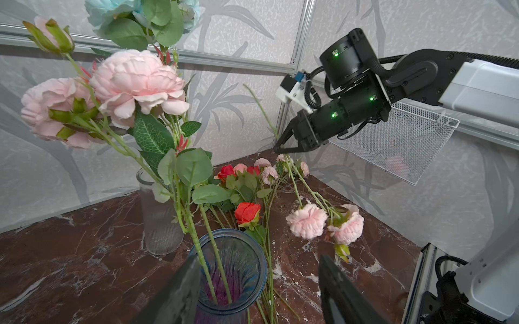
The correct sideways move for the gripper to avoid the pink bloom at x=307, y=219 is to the left.
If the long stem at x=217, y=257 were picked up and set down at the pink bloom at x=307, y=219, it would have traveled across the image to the right.
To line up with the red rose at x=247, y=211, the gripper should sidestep left.
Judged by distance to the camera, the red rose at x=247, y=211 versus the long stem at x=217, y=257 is farther.
